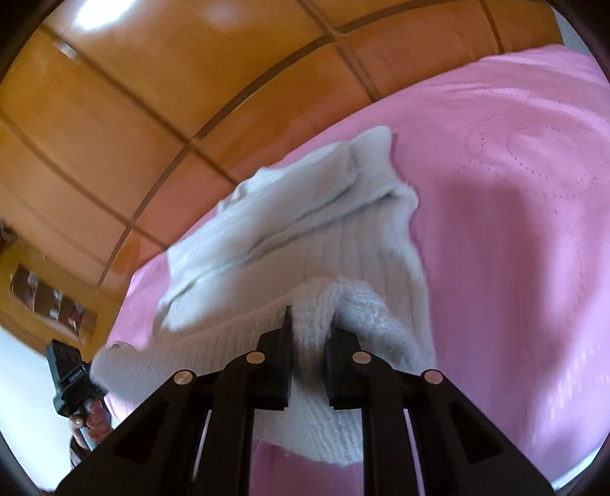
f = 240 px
**what is distance of point 227,406 to the camera
I need it in cm. Reply in plain English.**
In this image, the depth of point 227,406 is roughly 5.9 cm.

**What depth would a depth sensor at the camera report for point 298,302 (cm)? Reply in plain English.**
Relative to the camera, point 298,302 sits at a depth of 12.8 cm.

**Looking at this photo, what's the depth of point 422,347 (cm)? Reply in plain English.**
Point 422,347 is at a depth of 11.7 cm.

**depth from camera for point 323,124
I need it in cm. Reply in plain English.**
The range from the camera to point 323,124 is 41.1 cm.

**How far back from the lens is point 315,451 (cm)? Reply in plain English.**
The distance from the camera to point 315,451 is 9.4 cm.

**Check if point 426,389 is closer to camera than point 181,84. Return a boolean.**
True

**What's the spatial distance between point 323,124 and point 298,302 (cm)? Reply in plain English.**
In the real scene, point 323,124 and point 298,302 are separated by 40.1 cm, point to point.

